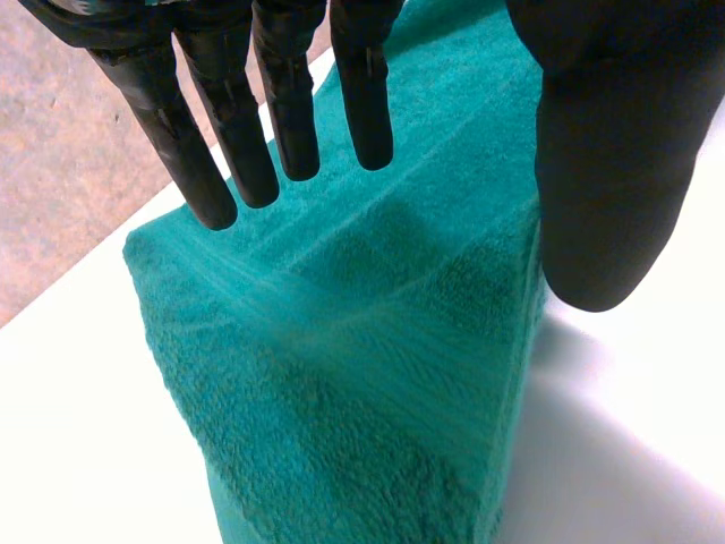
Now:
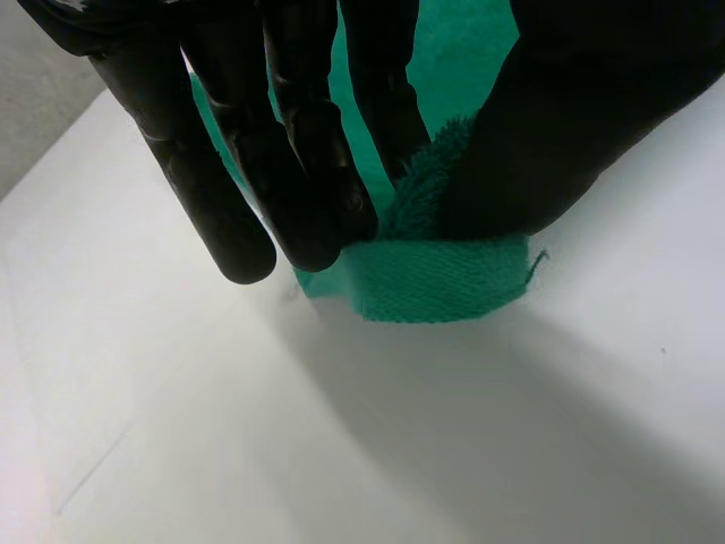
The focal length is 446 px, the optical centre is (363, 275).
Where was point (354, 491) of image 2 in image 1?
out of view
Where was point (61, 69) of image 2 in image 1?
[97, 190]
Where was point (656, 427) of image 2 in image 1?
out of view
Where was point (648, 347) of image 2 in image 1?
out of view
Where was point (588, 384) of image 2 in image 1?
out of view
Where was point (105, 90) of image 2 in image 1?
[138, 211]
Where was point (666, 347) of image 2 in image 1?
out of view
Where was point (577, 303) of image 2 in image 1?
out of view
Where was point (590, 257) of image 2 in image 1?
out of view
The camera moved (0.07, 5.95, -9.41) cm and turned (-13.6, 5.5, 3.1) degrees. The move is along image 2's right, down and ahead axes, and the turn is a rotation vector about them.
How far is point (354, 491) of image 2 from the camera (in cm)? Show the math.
Match in image 1: out of view, so can't triangulate
Depth ≈ 17.0 cm
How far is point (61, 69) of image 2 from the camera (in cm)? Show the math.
Match in image 1: (97, 190)
Lens distortion: small
With the camera's turn undone = (97, 190) rotated by (13.6, -5.5, -3.1) degrees = (3, 81)
Parallax in x = 3 - 61 = -58 px
Pixels from centre = 3 - 363 = -360 px
Depth = (focal length × move right - pixels from centre × move ahead) / parallax = (446 × 0.07 - (-360) × (-9.41)) / (-58) = (31.22 - 3387.6) / (-58) = -3356.38 / (-58) = 57.9 cm
